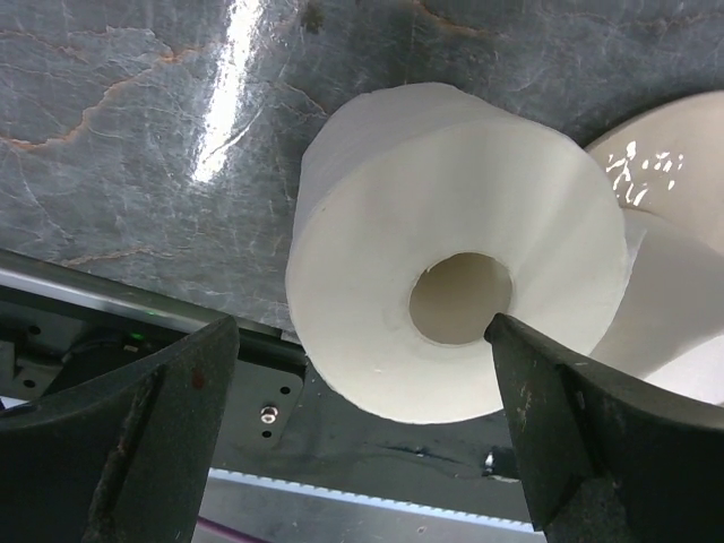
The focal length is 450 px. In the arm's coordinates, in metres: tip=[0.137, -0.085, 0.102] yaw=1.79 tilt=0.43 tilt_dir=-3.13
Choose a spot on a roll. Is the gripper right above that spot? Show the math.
Roll: pixel (448, 212)
Where the gripper would land: (363, 328)
Gap right in the image ≈ 0.024 m
Gap up in the image ≈ 0.042 m
Image right, in the arm's axes = (cos(yaw), sin(yaw)) = (cos(1.79), sin(1.79)) = (-0.217, 0.976)
Image up, in the arm's axes = (-sin(yaw), cos(yaw)) = (-0.976, -0.217)
Move = gap right × image right + gap up × image up = 0.024 × (-0.217, 0.976) + 0.042 × (-0.976, -0.217) = (-0.046, 0.014) m
Goal = tip + move = (0.137, -0.085) + (-0.046, 0.014) = (0.091, -0.071) m
Length of the move = √((-0.046)² + 0.014²) = 0.048 m
Lined up (within 0.02 m)? 0.048 ≥ 0.02, so no
